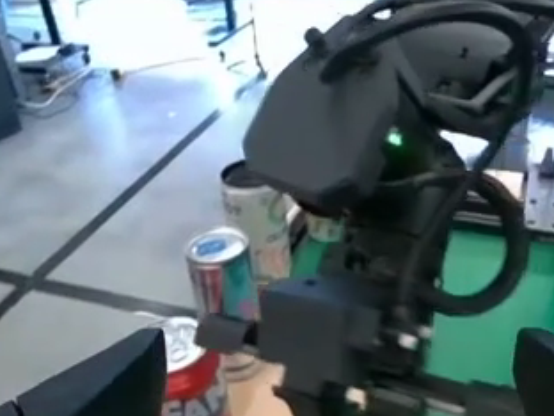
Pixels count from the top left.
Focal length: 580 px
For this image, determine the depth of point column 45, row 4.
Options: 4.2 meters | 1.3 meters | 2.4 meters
4.2 meters
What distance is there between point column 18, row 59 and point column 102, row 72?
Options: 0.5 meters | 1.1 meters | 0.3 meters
0.5 meters
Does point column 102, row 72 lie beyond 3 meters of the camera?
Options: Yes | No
Yes
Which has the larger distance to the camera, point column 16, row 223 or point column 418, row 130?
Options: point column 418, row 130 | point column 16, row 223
point column 16, row 223
